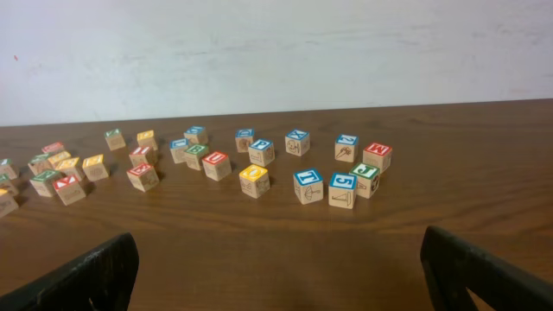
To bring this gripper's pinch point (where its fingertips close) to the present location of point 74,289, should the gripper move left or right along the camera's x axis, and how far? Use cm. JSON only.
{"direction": "left", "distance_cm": 4.7}

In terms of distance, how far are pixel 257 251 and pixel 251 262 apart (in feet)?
0.04

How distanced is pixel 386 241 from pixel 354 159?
0.520 ft

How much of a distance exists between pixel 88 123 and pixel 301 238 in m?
0.65

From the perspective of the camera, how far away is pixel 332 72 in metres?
0.57

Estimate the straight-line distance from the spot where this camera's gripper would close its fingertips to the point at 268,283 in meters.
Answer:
0.20

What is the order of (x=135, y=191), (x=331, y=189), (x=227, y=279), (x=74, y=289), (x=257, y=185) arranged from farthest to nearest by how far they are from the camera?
1. (x=135, y=191)
2. (x=257, y=185)
3. (x=331, y=189)
4. (x=227, y=279)
5. (x=74, y=289)

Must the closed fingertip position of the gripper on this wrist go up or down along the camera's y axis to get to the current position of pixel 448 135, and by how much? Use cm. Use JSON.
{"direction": "up", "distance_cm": 6.6}

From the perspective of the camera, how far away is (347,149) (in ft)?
1.38

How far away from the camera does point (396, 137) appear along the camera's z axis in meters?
0.47

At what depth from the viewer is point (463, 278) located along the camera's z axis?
7.5 cm

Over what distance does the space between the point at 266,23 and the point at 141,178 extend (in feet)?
1.20

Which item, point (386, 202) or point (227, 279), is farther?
point (386, 202)

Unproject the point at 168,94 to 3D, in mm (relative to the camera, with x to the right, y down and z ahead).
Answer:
(-241, -136, 639)

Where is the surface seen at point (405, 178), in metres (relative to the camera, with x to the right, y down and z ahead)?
(0.178, 0.033, 0.378)

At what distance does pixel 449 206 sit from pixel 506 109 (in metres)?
0.33

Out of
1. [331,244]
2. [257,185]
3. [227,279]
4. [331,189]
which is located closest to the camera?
[227,279]

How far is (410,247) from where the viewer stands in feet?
0.93

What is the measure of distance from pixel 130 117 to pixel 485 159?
716 mm

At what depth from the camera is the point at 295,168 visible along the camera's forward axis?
16.88 inches

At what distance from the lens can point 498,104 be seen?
1.769ft

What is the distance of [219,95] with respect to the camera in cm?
62.6

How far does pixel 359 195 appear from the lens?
359 millimetres

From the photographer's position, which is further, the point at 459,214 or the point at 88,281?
the point at 459,214

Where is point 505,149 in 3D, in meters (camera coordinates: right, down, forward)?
(0.342, -0.008, 0.410)

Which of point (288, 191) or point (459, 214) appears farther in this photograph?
point (288, 191)

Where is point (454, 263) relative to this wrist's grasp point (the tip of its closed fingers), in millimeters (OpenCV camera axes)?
(51, -4, -17)
